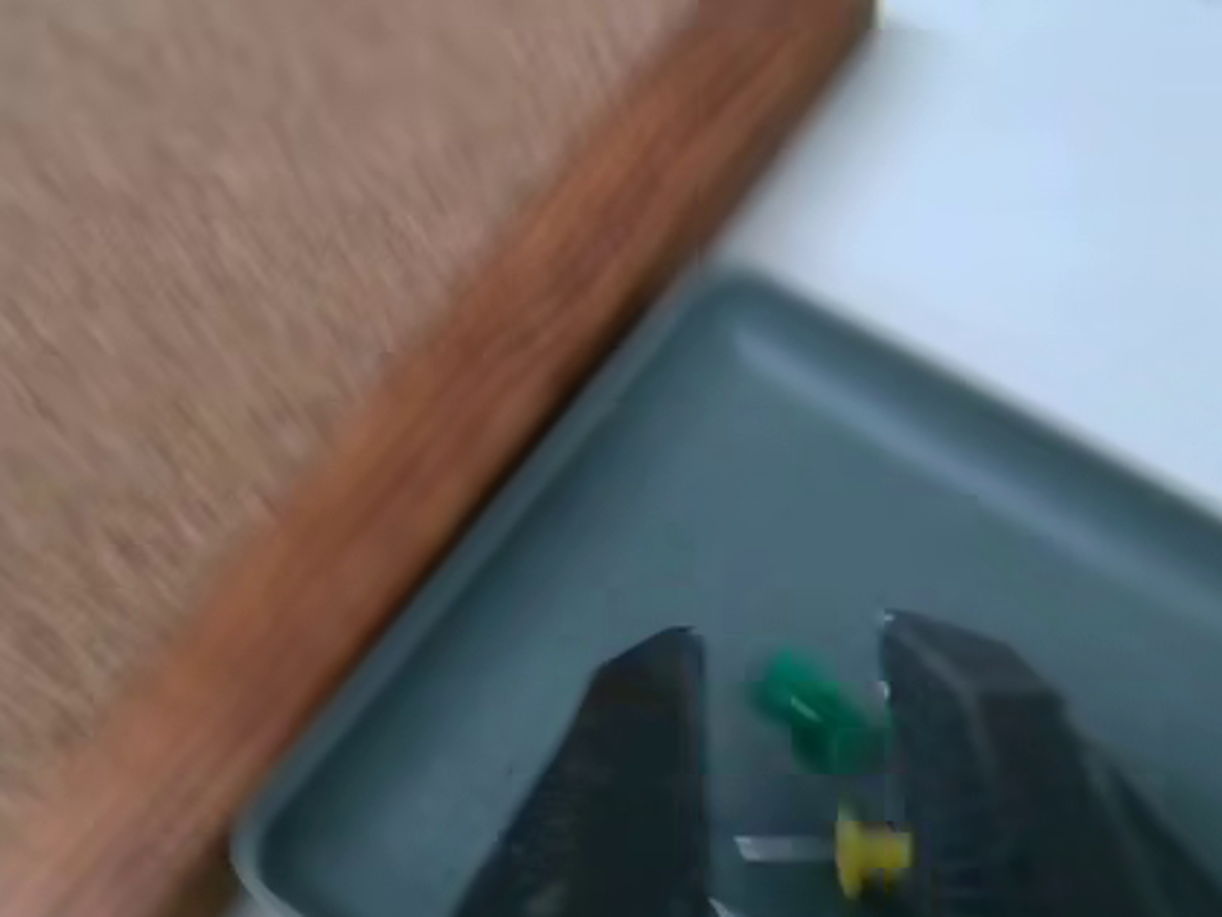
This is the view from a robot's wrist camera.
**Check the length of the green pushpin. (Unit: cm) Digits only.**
1.6

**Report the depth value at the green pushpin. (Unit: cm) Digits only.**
12.4

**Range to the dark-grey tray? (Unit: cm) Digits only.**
13.8

